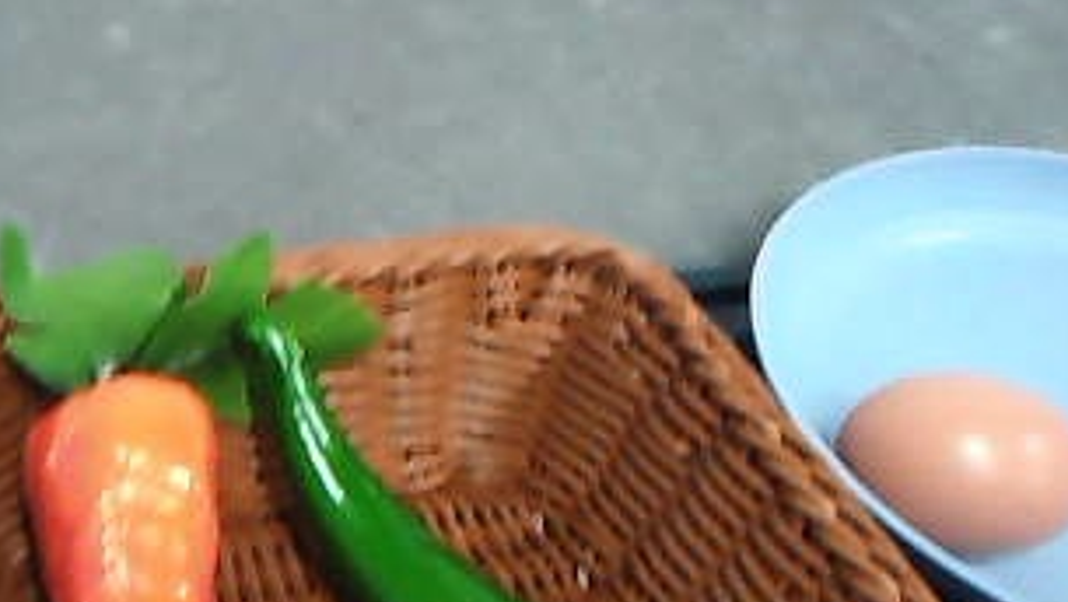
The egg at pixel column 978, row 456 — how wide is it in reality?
Roughly 0.052 metres
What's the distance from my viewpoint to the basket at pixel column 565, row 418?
Roughly 0.390 metres
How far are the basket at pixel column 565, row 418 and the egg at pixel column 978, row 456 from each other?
Roughly 0.098 metres
